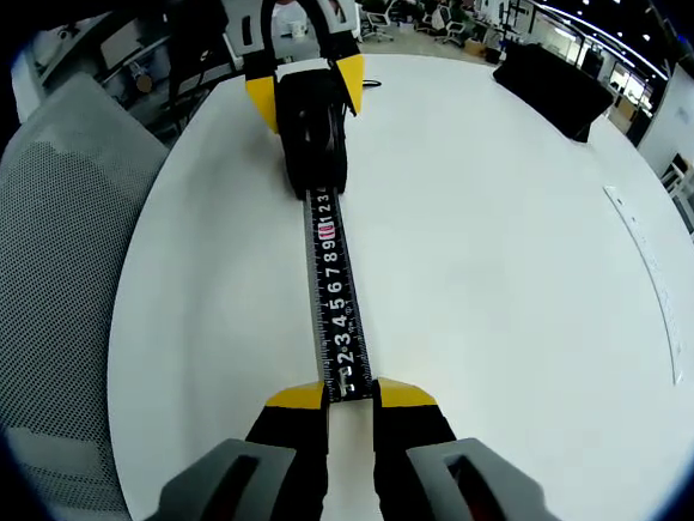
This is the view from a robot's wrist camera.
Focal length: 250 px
- what is distance of pixel (x=449, y=242) to the camera
- 0.166 m.
- I want to know how far pixel (x=159, y=331) is from the camera.
- 0.140 m.
- From the camera's point of view, is pixel (x=160, y=374) or pixel (x=513, y=444) farther away?
- Pixel (x=160, y=374).
